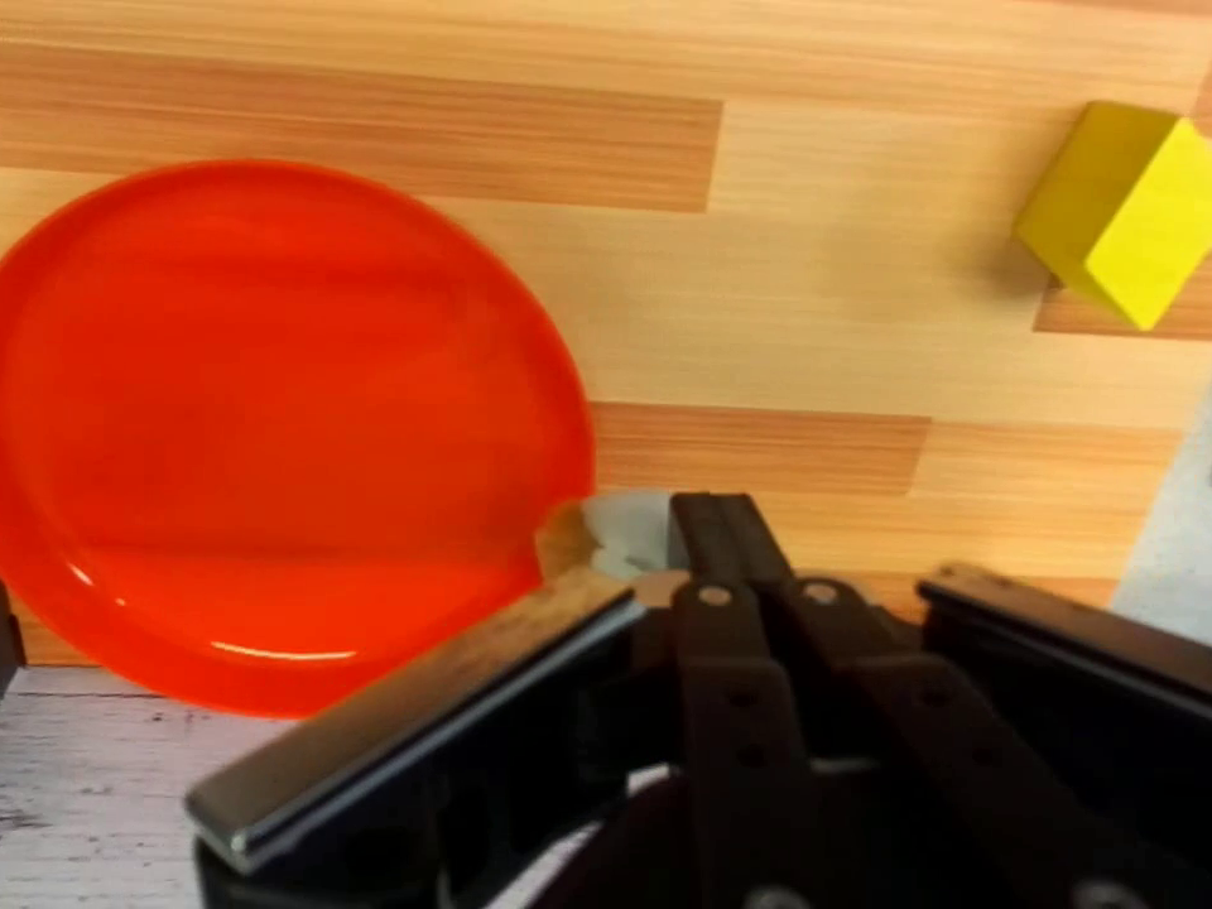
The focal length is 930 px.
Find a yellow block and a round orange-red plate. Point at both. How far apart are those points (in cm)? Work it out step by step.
Yellow block: pixel (1126, 216), depth ≈ 23.4 cm
Round orange-red plate: pixel (268, 424), depth ≈ 28.2 cm
Offset across the image ≈ 23.8 cm
Depth offset = 28.2 - 23.4 = 4.8 cm
Straight-line distance = √(offset across the image² + depth offset²) = √(23.8² + 4.8²) = 24.3 cm
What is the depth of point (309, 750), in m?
0.095
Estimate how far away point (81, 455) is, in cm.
28.2
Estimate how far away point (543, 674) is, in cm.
10.9
